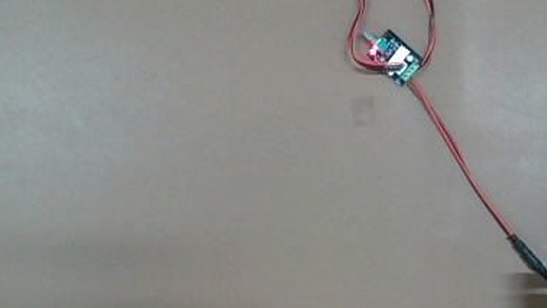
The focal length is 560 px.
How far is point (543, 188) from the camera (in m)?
0.578
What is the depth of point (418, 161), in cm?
57.8
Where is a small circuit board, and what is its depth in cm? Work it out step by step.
Location: (388, 51)
Endpoints: (374, 40), (413, 75)
Size in the image = sqrt((413 - 374)^2 + (75 - 40)^2) = 52 px
Actual size: about 5.2 cm
Distance from the camera = focal length * actual size / size in the image = 560 * 5.2 / 52 = 56.0 cm
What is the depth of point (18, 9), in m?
0.568
